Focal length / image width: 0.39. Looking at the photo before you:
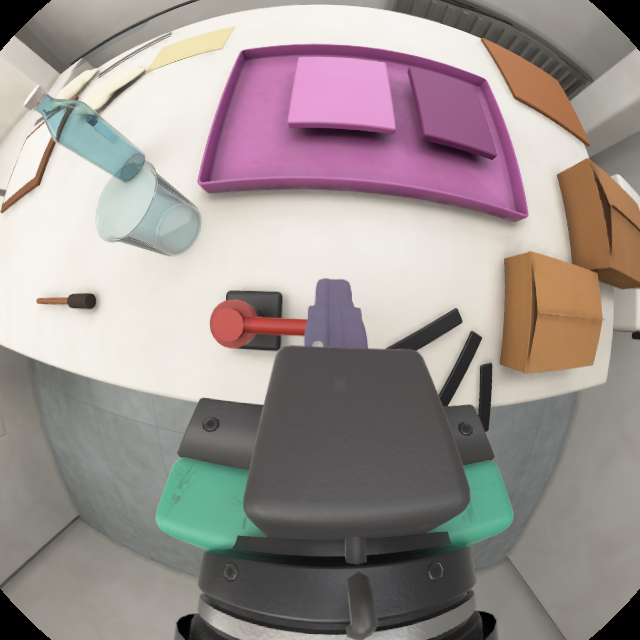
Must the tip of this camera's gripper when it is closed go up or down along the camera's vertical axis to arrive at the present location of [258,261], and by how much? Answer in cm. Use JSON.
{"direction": "up", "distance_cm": 5.7}

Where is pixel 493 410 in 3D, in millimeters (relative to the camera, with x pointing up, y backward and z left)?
(-508, -1118, -974)

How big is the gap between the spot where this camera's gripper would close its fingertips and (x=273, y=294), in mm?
156

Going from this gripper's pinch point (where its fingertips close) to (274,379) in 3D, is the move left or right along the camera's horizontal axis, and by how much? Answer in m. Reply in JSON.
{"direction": "left", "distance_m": 0.017}

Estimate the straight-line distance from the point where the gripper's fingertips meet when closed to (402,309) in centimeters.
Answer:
18.3

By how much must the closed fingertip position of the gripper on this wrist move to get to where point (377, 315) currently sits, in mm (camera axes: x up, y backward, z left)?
(-14, -153, -66)

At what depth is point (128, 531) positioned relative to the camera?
1.20 meters

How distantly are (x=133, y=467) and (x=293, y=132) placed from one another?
1.95 meters

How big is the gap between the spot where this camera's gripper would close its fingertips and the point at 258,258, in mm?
186

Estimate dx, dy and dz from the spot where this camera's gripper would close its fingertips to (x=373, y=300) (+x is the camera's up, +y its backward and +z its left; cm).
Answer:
(0.5, -15.2, -6.0)

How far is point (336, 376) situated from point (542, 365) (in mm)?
385

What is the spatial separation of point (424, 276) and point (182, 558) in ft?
8.51

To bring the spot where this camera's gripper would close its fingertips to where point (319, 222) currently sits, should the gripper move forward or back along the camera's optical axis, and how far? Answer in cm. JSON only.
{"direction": "forward", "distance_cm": 14.8}

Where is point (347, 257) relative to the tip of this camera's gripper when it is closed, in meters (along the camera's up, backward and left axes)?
(0.061, -0.150, -0.027)

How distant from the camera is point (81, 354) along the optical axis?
0.33 metres

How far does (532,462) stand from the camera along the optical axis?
1.14 m

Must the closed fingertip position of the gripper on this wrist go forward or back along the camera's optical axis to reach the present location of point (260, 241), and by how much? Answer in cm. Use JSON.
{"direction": "forward", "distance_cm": 15.0}

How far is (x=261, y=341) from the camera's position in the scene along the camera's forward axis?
310 mm

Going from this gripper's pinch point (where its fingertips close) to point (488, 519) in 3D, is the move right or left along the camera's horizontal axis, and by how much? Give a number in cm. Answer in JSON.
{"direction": "right", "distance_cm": 2.8}

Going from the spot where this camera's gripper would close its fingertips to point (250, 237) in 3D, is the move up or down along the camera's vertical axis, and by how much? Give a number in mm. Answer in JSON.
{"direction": "up", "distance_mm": 91}
